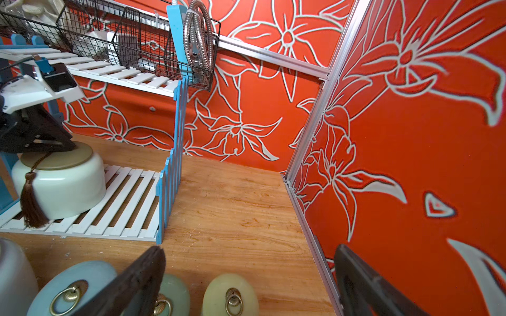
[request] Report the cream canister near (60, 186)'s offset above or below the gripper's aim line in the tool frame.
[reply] down 10.8 cm
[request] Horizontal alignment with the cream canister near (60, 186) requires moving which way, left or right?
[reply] left
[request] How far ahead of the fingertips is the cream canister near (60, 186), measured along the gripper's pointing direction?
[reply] 20.1 cm
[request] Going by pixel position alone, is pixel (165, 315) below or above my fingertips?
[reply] below
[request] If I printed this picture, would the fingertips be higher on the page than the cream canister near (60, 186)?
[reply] no
